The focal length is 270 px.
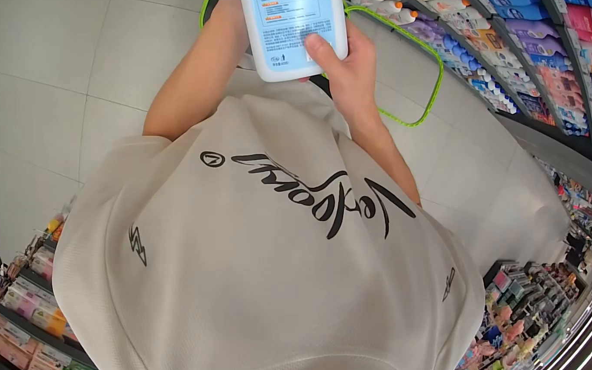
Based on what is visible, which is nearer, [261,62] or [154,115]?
[261,62]

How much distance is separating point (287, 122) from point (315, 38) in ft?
0.444

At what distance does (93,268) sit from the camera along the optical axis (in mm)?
130

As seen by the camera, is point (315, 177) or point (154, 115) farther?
point (154, 115)

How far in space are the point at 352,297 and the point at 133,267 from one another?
5.82 inches

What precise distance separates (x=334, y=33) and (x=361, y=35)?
0.118 feet

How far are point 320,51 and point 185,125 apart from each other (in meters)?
0.206

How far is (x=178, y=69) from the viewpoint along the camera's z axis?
29.4cm

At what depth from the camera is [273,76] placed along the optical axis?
0.247m

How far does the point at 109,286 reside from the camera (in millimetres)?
129

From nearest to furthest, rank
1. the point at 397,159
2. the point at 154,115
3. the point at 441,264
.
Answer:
the point at 441,264
the point at 154,115
the point at 397,159

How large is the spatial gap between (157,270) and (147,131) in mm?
244

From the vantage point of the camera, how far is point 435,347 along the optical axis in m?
0.172

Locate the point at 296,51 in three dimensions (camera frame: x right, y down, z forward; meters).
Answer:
(0.004, -0.124, 0.227)

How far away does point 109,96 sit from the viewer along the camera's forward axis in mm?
1183

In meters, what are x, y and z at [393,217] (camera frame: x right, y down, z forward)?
(0.095, 0.033, 0.246)

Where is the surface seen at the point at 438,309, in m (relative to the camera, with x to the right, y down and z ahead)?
(0.129, 0.108, 0.190)

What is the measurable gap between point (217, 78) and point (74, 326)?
0.998 ft

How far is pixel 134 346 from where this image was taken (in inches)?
4.75

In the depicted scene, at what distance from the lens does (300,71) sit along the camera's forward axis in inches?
9.70

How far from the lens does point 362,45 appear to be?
24.2cm

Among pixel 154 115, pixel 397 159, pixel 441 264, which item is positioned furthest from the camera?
pixel 397 159
